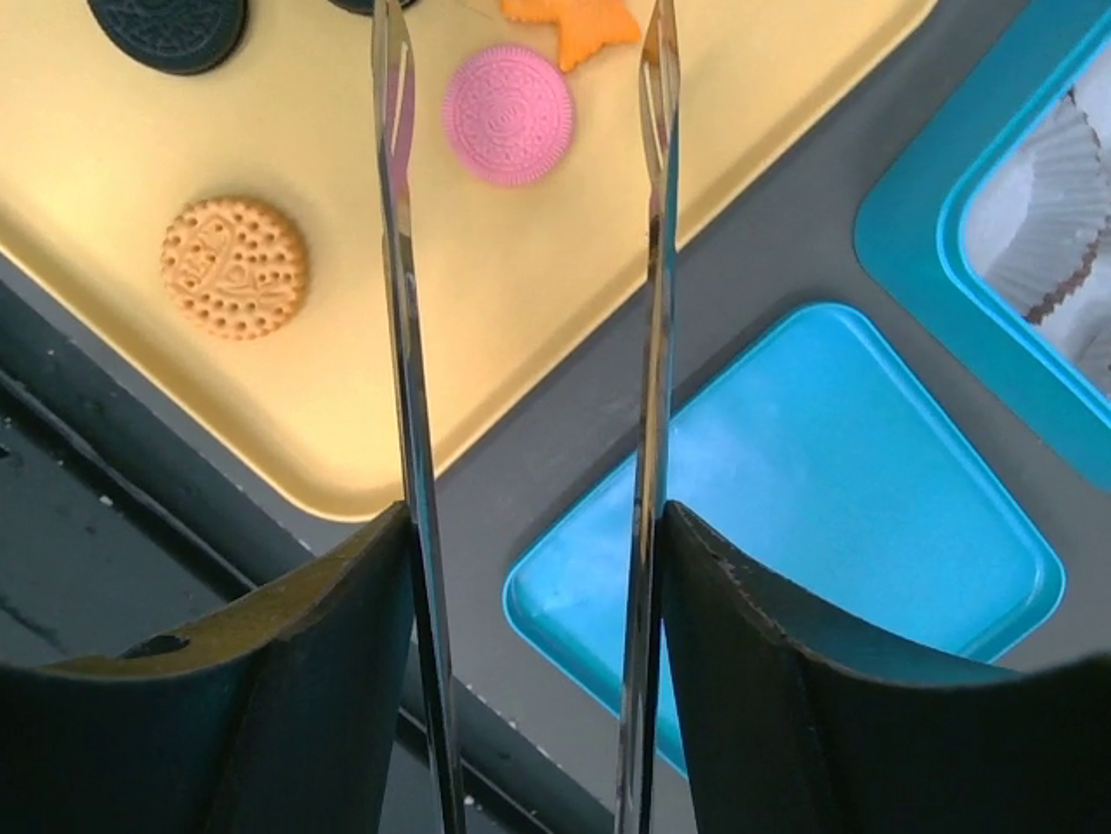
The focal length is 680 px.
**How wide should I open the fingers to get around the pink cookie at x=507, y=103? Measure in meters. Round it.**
0.04 m.

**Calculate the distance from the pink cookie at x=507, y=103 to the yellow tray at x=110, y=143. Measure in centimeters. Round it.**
14 cm.

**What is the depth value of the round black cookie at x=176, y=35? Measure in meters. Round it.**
0.21 m.

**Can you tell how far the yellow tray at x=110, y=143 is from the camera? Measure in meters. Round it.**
0.23 m.

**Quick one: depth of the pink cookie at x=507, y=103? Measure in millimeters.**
229 mm.

